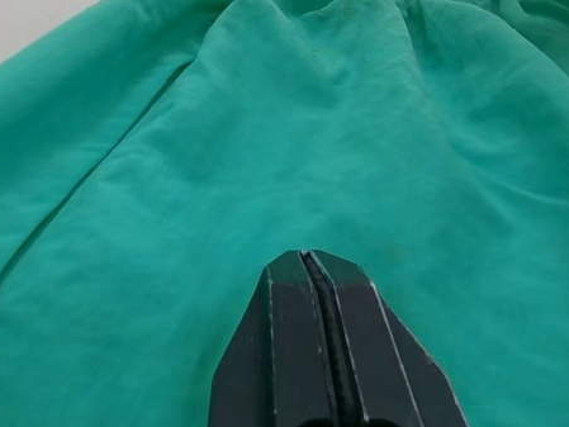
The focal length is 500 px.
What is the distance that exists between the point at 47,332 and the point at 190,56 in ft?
0.31

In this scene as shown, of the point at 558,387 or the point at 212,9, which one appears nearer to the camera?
the point at 558,387

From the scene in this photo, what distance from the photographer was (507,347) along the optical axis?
0.10 metres

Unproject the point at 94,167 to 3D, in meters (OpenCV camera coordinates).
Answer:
(-0.047, -0.011, 0.120)

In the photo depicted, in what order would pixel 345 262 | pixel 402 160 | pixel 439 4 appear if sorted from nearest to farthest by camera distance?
1. pixel 345 262
2. pixel 402 160
3. pixel 439 4

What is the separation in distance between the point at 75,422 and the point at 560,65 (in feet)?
0.55

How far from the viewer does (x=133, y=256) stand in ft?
0.33

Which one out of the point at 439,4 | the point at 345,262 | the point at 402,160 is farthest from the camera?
the point at 439,4

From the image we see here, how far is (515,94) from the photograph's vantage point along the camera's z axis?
0.14m

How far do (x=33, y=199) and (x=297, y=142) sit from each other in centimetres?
6.5

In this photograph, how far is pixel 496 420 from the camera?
0.282 feet

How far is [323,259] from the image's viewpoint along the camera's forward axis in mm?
82

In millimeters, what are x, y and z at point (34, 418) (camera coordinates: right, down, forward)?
(-41, 34, 79)

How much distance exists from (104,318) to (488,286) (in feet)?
0.25

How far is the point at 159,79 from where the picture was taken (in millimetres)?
140

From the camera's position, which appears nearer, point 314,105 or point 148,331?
point 148,331

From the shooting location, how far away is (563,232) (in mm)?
112

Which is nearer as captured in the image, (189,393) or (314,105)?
(189,393)

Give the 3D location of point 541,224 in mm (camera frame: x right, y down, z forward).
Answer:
(58, 3, 115)

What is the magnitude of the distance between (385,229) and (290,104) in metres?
0.05

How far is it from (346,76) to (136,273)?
8.4cm

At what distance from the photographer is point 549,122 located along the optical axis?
131mm

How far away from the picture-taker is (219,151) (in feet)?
0.41
